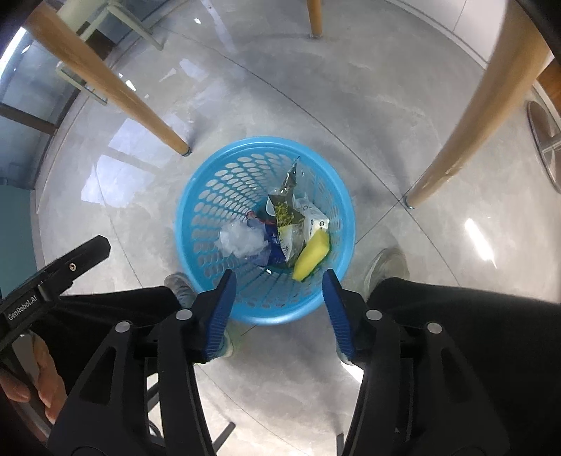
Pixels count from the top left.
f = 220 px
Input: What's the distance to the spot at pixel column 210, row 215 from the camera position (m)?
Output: 0.384 metres
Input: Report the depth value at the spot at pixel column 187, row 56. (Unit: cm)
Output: 67.9 centimetres
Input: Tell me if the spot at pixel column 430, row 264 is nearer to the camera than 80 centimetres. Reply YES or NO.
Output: YES
